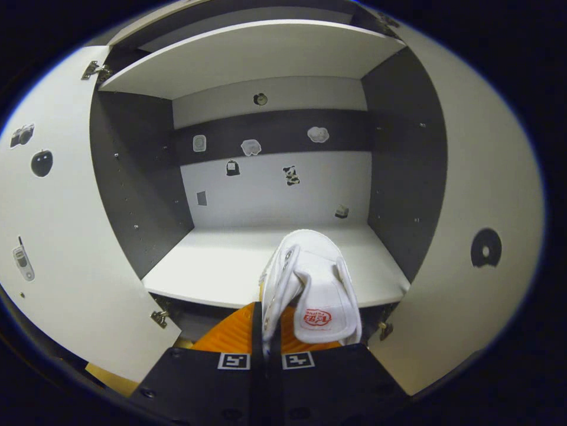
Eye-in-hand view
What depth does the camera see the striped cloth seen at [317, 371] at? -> not in frame
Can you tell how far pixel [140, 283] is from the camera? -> 25.1 centimetres
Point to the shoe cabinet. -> [397, 177]
